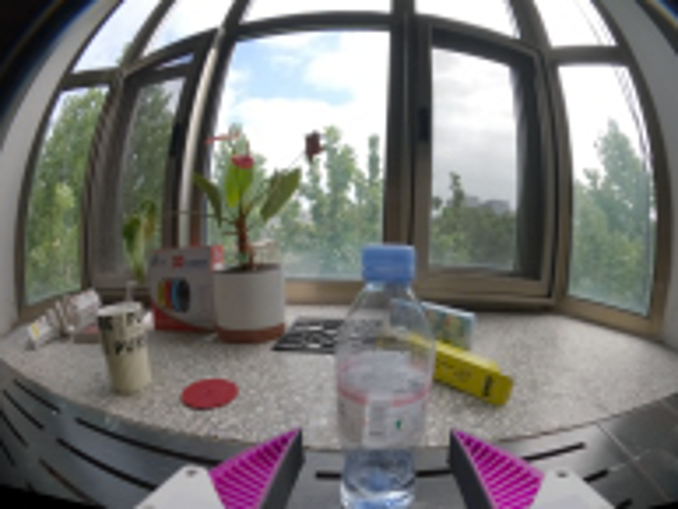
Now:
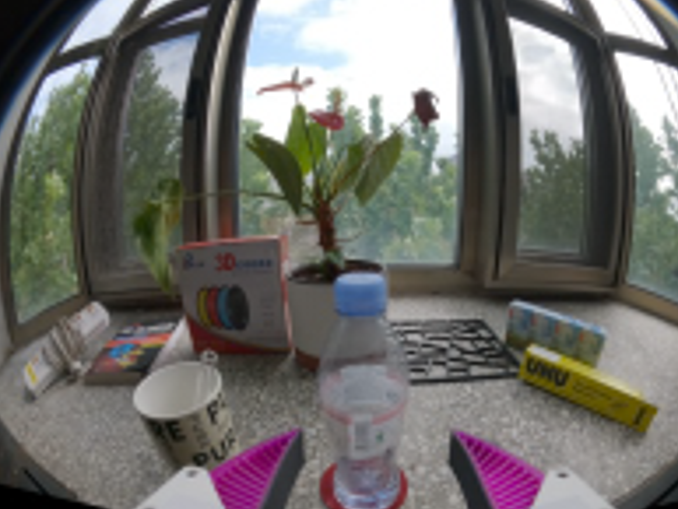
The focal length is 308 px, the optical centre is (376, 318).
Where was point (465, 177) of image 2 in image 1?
[386, 201]
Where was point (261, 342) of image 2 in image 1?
[198, 322]
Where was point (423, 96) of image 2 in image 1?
[313, 137]
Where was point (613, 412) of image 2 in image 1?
[458, 381]
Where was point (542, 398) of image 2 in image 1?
hidden
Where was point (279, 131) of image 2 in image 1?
hidden
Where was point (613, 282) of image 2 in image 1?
[547, 293]
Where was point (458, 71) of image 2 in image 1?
[385, 109]
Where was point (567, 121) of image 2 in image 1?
[493, 142]
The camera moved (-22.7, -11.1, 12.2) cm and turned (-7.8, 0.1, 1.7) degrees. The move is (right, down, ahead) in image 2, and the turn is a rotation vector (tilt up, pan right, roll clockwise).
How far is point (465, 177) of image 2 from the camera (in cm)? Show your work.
Same point in image 1: (386, 201)
Lens distortion: too large to triangulate
Depth by eye ~ 75.7 cm
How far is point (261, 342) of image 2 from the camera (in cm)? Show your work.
Same point in image 1: (198, 322)
Lens distortion: too large to triangulate
Depth by eye ~ 53.2 cm
